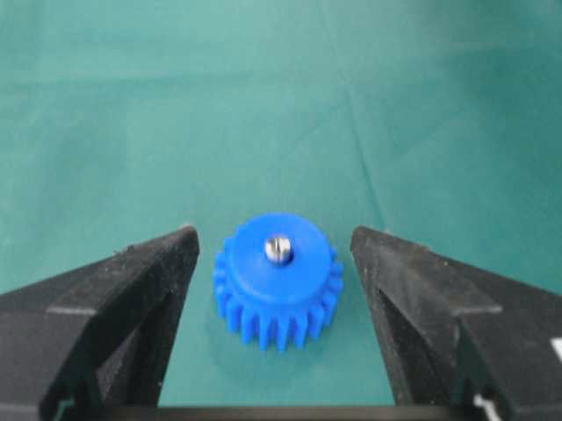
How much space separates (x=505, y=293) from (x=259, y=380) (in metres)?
0.207

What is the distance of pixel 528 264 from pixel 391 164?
0.102 m

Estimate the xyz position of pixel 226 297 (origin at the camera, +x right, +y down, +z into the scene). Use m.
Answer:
(-0.025, 0.039, 0.278)

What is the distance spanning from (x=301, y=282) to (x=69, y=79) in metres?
0.240

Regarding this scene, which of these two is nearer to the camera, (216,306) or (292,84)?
(216,306)

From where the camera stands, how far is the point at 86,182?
0.347 m

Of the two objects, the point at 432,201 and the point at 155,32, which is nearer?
the point at 432,201

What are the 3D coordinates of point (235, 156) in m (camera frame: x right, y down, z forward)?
(-0.027, -0.040, 0.364)

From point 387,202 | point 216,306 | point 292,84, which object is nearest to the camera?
point 216,306

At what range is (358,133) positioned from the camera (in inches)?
14.96

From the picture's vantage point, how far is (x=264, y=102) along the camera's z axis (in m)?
0.392

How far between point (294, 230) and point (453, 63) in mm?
224

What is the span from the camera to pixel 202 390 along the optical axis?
27.9 cm

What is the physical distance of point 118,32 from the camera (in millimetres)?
426

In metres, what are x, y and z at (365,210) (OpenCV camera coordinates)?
(0.053, -0.005, 0.345)

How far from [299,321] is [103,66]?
9.68 inches

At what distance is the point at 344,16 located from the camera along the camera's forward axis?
0.448 meters

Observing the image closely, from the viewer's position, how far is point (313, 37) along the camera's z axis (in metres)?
0.432

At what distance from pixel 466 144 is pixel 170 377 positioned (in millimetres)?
241

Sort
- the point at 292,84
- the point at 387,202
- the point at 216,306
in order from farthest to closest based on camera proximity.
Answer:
the point at 292,84, the point at 387,202, the point at 216,306

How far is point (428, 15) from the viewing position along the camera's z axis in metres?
0.454

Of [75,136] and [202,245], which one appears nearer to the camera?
[202,245]

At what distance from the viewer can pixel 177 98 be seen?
0.390 metres
